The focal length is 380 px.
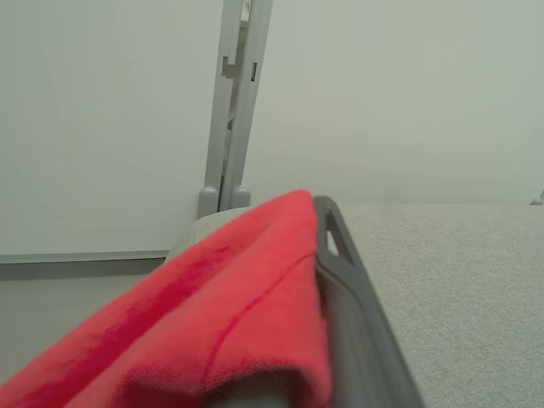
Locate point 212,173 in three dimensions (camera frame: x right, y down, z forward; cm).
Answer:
(-12.1, -6.3, 78.0)

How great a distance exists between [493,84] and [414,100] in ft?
0.708

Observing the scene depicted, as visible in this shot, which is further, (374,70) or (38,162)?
(374,70)

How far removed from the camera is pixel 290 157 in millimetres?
805

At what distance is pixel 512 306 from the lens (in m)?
0.401

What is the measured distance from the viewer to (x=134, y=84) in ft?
2.145

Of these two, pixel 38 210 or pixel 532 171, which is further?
pixel 532 171

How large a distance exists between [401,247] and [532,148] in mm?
780

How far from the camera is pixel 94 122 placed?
66.9 cm

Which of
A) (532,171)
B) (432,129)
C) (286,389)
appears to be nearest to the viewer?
(286,389)

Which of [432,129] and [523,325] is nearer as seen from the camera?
[523,325]

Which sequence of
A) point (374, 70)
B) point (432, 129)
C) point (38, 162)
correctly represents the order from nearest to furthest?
point (38, 162)
point (374, 70)
point (432, 129)

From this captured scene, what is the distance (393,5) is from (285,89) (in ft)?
0.863

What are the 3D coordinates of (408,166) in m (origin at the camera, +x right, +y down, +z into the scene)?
(0.333, -0.091, 0.899)

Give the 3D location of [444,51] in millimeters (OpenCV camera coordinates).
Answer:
(369, -325, 762)

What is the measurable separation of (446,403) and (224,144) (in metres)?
0.584

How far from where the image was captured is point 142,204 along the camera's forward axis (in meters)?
0.773

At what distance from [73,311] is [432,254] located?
65.7 cm

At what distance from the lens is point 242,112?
2.400 ft

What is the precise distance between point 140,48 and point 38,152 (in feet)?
0.835

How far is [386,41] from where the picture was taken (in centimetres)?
72.1

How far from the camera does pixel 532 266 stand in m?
0.475

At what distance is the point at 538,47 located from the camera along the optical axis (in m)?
0.817
